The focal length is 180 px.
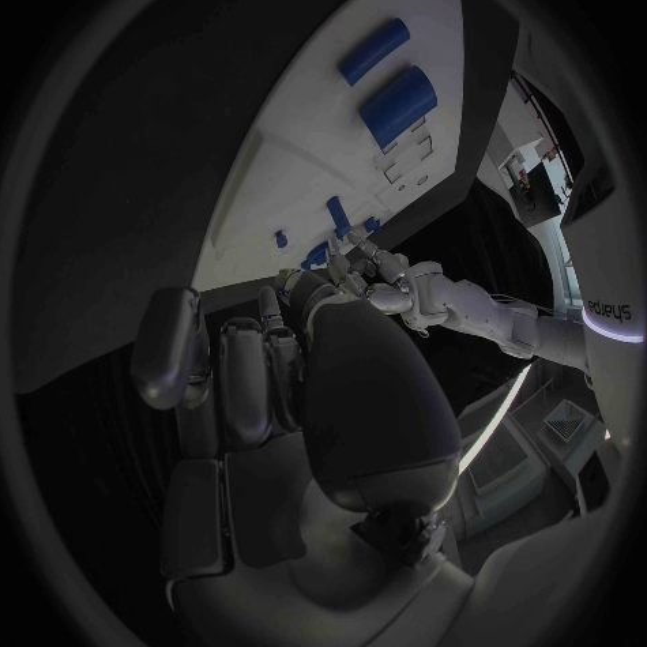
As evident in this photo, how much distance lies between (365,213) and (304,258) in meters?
0.139

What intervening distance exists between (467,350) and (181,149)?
4.931ft

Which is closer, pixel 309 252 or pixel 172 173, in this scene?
pixel 172 173

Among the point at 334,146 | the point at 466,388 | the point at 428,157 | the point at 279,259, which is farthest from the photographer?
the point at 466,388

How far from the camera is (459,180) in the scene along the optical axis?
36.1 cm

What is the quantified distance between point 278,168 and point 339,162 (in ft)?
0.259

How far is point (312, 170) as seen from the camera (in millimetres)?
144

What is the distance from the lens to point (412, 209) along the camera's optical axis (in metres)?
0.418

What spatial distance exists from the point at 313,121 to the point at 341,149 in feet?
0.158

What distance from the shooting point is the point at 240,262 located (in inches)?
9.37

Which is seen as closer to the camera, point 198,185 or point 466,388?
point 198,185

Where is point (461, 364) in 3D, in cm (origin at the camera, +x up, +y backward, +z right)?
(-22.9, -105.8, 95.9)

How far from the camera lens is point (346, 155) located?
0.525ft

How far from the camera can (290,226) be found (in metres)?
0.207

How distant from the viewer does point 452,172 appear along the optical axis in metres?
0.291

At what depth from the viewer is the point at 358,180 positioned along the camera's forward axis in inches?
8.23

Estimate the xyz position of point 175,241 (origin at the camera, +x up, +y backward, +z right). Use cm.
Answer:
(6.6, -13.9, -14.8)

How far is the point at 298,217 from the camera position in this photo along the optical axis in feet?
0.654

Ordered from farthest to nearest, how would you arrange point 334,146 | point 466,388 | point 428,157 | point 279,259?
1. point 466,388
2. point 279,259
3. point 428,157
4. point 334,146

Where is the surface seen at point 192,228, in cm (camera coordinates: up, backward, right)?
(7.5, -14.3, -12.8)

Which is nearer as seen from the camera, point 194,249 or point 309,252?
point 194,249

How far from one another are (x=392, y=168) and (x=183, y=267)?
10.62 inches

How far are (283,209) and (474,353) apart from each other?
1.452m
